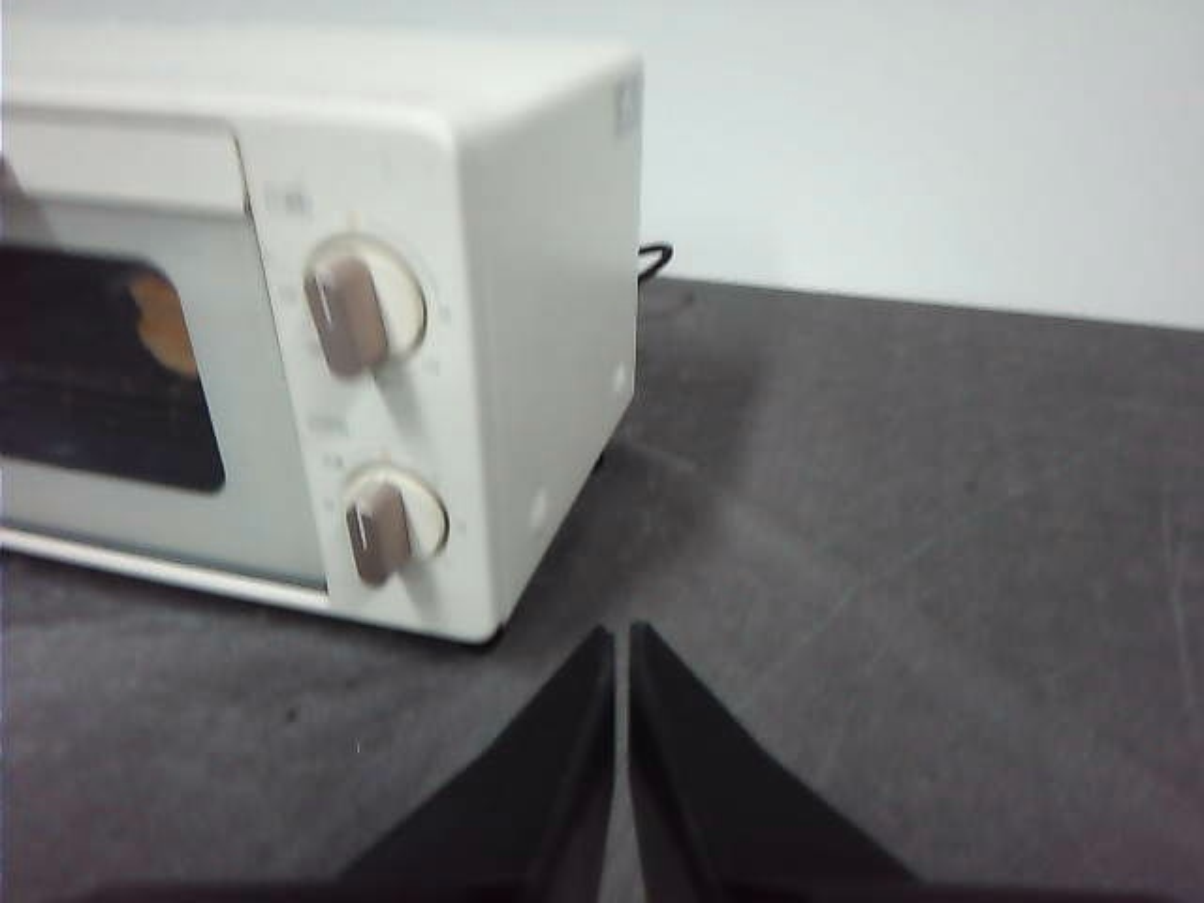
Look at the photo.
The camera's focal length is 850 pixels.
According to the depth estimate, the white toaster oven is 23 centimetres from the camera.
